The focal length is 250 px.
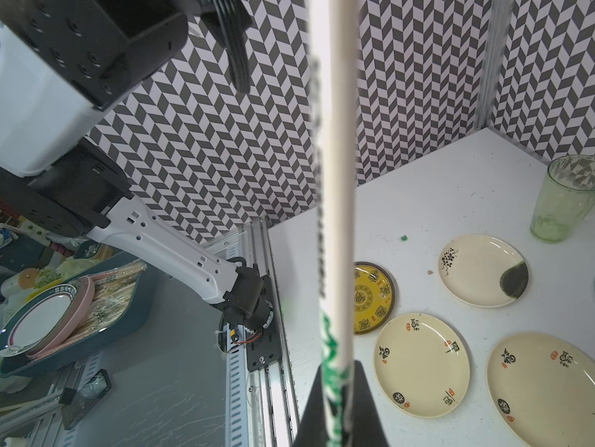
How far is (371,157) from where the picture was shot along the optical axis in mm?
704

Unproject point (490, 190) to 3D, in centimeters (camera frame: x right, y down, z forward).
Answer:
(47.6, -7.7, 56.6)

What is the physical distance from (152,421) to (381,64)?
840mm

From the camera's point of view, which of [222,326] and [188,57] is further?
[222,326]

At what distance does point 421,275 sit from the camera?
49.1 cm

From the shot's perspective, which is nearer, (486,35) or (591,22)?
(591,22)

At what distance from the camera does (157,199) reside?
67.0 cm

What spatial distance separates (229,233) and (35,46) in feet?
1.989

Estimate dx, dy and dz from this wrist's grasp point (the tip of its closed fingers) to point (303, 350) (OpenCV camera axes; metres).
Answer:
(0.002, 0.178, 0.388)

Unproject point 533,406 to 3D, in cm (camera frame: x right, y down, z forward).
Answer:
(33.4, 24.1, 30.5)

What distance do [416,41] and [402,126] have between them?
17.9 centimetres

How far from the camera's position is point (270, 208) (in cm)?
75.0

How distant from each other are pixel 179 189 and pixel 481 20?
2.647 feet

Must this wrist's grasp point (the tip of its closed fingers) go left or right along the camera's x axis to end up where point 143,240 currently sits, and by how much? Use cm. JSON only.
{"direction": "left", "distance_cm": 21.7}

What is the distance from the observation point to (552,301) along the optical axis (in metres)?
0.378

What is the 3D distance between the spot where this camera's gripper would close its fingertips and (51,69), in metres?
0.240

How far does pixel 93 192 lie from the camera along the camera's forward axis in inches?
12.82

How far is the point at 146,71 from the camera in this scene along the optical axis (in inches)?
7.53

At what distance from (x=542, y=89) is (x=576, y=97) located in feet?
0.249

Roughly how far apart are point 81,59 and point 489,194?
71.2cm

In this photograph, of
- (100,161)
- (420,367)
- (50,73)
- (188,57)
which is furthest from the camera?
(188,57)

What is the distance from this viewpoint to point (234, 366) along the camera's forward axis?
505 mm

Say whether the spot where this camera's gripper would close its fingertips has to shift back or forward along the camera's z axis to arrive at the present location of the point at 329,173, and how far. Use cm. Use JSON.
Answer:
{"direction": "back", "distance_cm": 4.4}

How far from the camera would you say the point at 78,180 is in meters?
0.315

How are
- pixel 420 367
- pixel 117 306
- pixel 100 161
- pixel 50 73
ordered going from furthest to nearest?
pixel 117 306 → pixel 420 367 → pixel 100 161 → pixel 50 73

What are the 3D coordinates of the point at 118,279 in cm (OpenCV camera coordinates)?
(-47.6, 14.2, 72.5)

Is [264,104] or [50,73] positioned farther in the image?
[264,104]
